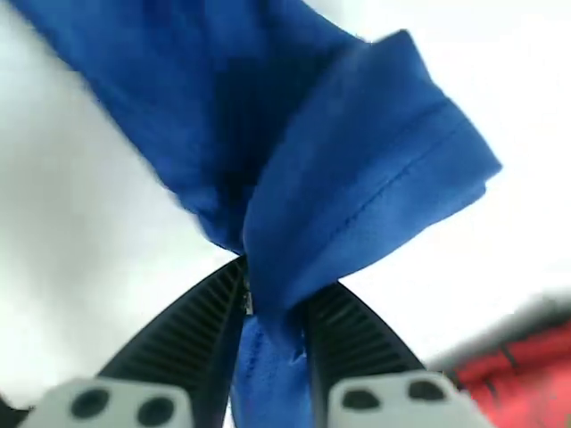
[request] Depth-wise, the point at [47, 344] or the point at [368, 314]: which comes first?
[reply] the point at [368, 314]
[request] camera distance: the point at [196, 300] less than the point at [57, 166]? (Y/N)
[reply] Y
[request] I'm wondering how far the point at [57, 166] is from the point at [58, 78].
[reply] about 2.0 inches
